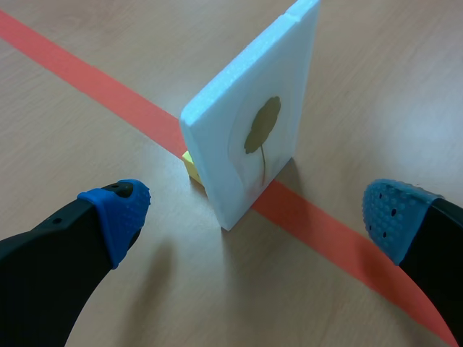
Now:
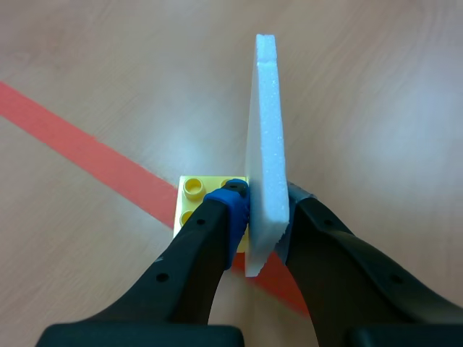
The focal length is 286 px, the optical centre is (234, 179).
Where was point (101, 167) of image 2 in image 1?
[154, 125]
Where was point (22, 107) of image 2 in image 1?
[74, 65]
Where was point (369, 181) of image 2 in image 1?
[426, 154]
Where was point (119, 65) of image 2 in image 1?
[170, 30]
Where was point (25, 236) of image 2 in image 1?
[79, 185]
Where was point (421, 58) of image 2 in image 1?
out of view
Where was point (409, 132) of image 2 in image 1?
out of view
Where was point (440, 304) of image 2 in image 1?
on the gripper
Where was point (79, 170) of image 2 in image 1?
[132, 127]
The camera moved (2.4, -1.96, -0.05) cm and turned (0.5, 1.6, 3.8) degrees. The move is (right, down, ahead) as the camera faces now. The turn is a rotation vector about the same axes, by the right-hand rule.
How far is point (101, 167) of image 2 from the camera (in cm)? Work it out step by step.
Same point in image 1: (154, 125)
Lens distortion: small
Corrected for the turn = (154, 125) rotated by (-0.5, -1.6, -3.8) degrees = (142, 133)
Parallax in x = 142 - 101 = 41 px
Pixels from centre = 142 - 234 = -92 px
Depth = (focal length * move right - pixels from centre * move ahead) / parallax = (286 * 2.4 - (-92) * (-0.05)) / 41 = (686.4 - 4.6) / 41 = 681.8 / 41 = 16.6 cm
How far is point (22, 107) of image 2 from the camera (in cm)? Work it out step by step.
Same point in image 1: (74, 65)
Lens distortion: small
Corrected for the turn = (74, 65) rotated by (-0.5, -1.6, -3.8) degrees = (57, 77)
Parallax in x = 57 - 22 = 35 px
Pixels from centre = 57 - 234 = -177 px
Depth = (focal length * move right - pixels from centre * move ahead) / parallax = (286 * 2.4 - (-177) * (-0.05)) / 35 = (686.4 - 8.85) / 35 = 677.55 / 35 = 19.4 cm
